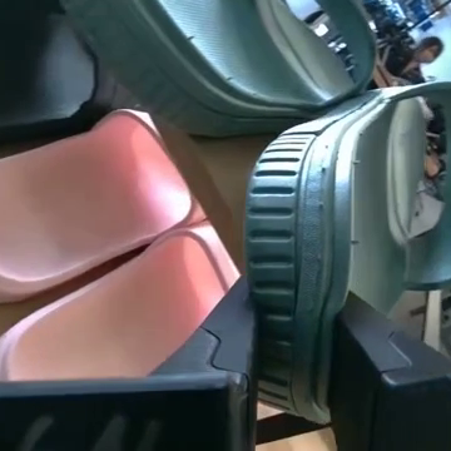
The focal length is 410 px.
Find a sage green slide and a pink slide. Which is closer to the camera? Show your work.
Sage green slide: at (333, 246), depth ≈ 8.4 cm
Pink slide: at (40, 213), depth ≈ 23.6 cm
Depths: 8.4 < 23.6
Answer: sage green slide
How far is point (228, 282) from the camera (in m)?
0.27
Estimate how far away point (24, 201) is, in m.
0.23
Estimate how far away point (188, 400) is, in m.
0.04
